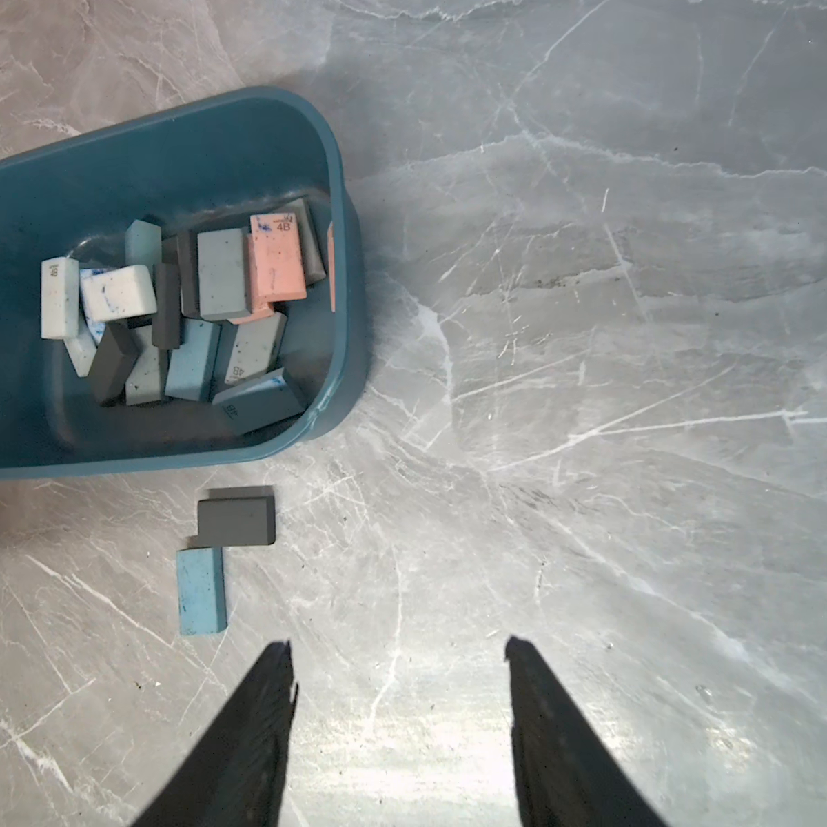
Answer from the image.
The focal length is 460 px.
Q: In standard pixel coordinates, does the dark eraser at pixel (118, 349) have a larger x-coordinate than the blue-grey eraser at pixel (256, 403)?
A: no
Q: Two claims: the blue-grey eraser at pixel (256, 403) is to the left of the dark eraser at pixel (118, 349), or the blue-grey eraser at pixel (256, 403) is to the right of the dark eraser at pixel (118, 349), from the camera's view. Which direction appears in the false claim: left or right?
A: left
Q: In OpenGL-style texture coordinates with v = 0 at the bottom of the image, which has the greater v, the blue-grey eraser at pixel (256, 403) or the blue eraser at pixel (201, 584)?
A: the blue-grey eraser
